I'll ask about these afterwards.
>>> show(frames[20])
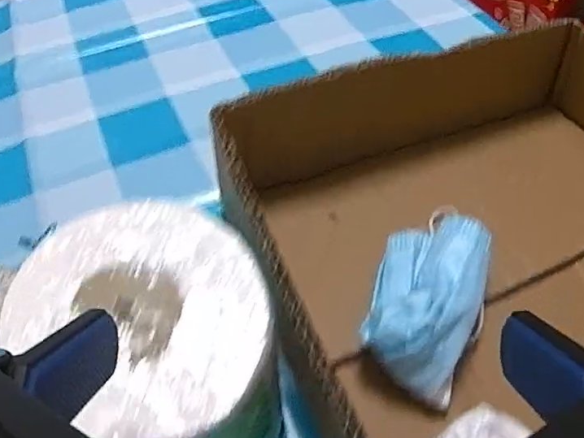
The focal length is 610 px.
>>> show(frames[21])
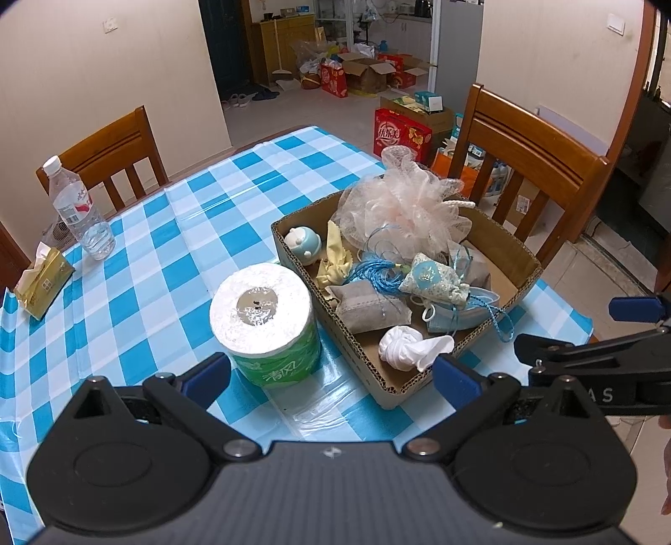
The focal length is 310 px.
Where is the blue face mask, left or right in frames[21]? right
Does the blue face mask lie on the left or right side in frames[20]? right
